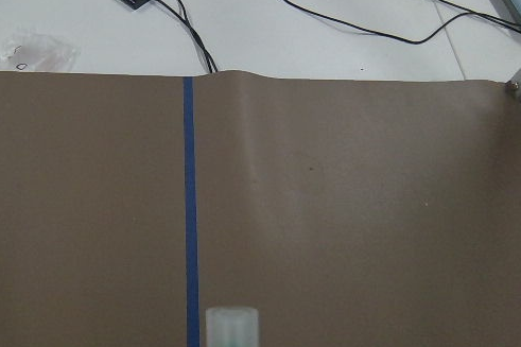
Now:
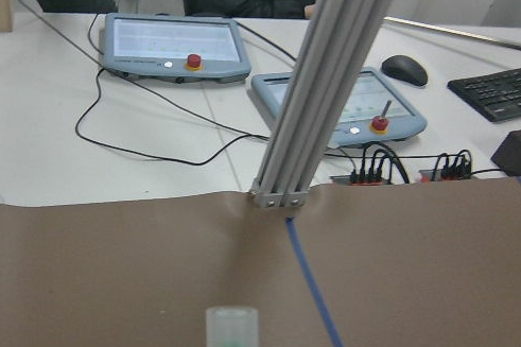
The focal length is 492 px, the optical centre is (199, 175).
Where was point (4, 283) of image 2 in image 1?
[264, 156]
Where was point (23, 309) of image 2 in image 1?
[286, 184]
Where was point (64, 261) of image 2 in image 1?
[318, 139]
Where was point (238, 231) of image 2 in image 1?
[497, 127]
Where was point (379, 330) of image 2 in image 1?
out of view
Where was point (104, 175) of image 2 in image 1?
[314, 47]
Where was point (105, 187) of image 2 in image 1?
[317, 60]
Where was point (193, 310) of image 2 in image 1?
[456, 206]
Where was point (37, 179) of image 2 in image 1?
[247, 46]
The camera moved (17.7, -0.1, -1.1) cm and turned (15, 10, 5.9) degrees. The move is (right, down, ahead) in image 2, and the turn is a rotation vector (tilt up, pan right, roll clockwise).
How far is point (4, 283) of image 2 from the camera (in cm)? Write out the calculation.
In image 1: (264, 156)
Lens distortion: small
Corrected for the turn = (264, 156) rotated by (-15, -10, -5.9) degrees = (182, 284)
Shift in x = 182 - 4 = 178 px
Pixels from centre = 182 - 199 = -17 px
Depth = (focal length × move right - pixels from centre × move ahead) / shift = (492 × 17.7 - (-17) × (-1.1)) / 178 = (8708.4 - 18.7) / 178 = 8689.7 / 178 = 48.8 cm
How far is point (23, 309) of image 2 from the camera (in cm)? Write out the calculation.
In image 1: (286, 184)
Lens distortion: small
Corrected for the turn = (286, 184) rotated by (-15, -10, -5.9) degrees = (208, 311)
Shift in x = 208 - 23 = 185 px
Pixels from centre = 208 - 199 = 9 px
Depth = (focal length × move right - pixels from centre × move ahead) / shift = (492 × 17.7 - 9 × (-1.1)) / 185 = (8708.4 - (-9.9)) / 185 = 8718.3 / 185 = 47.1 cm
